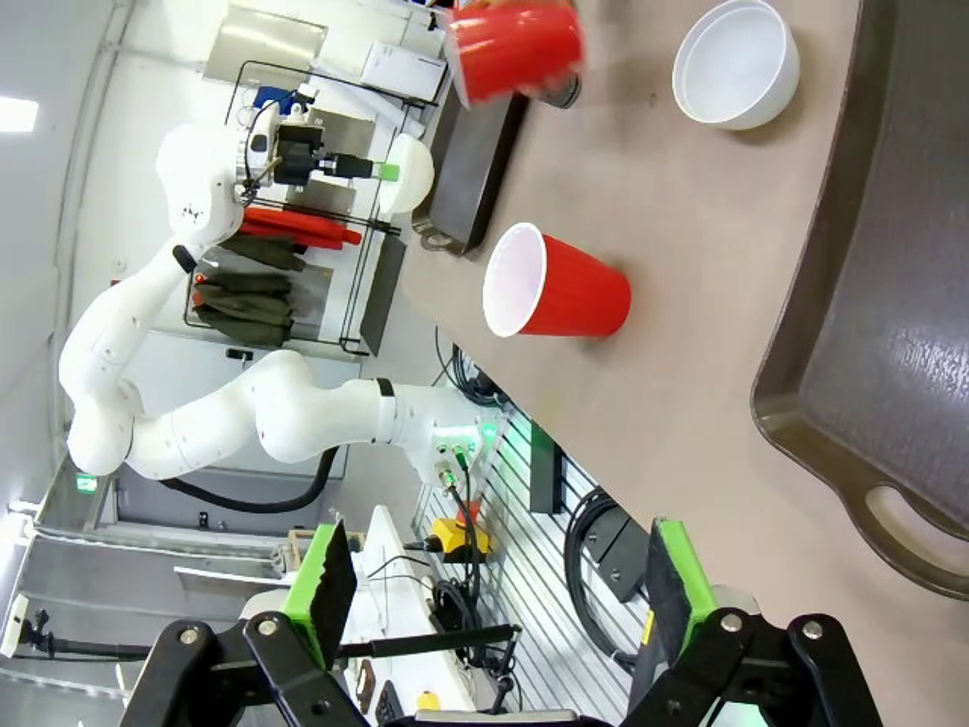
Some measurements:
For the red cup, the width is 8.1 cm.
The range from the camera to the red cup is 42.4 cm.
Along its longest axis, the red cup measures 13.0 cm.
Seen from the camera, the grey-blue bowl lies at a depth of 37.1 cm.
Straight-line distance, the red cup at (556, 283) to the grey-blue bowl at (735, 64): 24.2 cm.
